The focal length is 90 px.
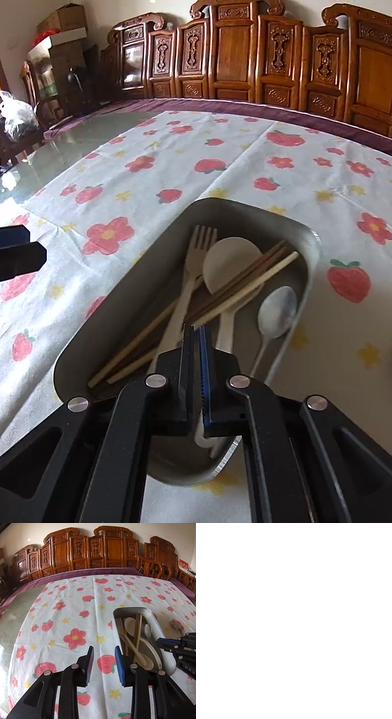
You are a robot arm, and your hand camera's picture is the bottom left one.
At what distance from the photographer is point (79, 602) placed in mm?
372

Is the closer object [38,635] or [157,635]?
[157,635]

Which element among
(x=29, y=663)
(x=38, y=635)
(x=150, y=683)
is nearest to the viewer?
(x=150, y=683)

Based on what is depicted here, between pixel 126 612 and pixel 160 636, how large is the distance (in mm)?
120

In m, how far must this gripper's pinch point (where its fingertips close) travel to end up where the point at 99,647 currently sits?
0.111

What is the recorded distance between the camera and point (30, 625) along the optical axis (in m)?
0.302

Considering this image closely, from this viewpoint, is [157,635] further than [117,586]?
No

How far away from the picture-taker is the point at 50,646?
240mm

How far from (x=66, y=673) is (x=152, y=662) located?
0.198 metres

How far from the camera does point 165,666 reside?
0.167m

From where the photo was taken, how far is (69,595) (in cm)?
41.6

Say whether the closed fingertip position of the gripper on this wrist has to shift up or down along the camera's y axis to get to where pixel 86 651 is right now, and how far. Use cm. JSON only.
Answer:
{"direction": "down", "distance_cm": 3.8}

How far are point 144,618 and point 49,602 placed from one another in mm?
414

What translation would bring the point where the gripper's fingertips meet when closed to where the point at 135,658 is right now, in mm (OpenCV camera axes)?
(80, 48, 65)

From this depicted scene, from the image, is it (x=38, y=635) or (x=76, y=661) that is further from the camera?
(x=38, y=635)

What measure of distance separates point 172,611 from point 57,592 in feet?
1.920

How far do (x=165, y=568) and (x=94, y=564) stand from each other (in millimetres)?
856

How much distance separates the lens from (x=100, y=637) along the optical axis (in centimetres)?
25.5

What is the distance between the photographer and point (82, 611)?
1.096 feet

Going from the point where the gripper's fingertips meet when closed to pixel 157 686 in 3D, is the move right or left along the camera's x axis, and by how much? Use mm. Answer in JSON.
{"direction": "right", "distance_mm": 40}

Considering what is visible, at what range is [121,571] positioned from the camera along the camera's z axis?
0.929 metres

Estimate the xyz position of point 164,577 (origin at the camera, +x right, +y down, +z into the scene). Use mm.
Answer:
(670, -467, 695)

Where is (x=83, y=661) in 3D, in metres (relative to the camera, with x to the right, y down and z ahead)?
(-0.015, 0.041, 0.089)

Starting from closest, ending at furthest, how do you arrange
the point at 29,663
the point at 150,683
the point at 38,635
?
the point at 150,683 < the point at 29,663 < the point at 38,635

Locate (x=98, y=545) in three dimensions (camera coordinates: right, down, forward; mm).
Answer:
(-17, -965, 900)

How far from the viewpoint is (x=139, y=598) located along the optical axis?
1.255 ft

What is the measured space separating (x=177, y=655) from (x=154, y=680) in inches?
3.38
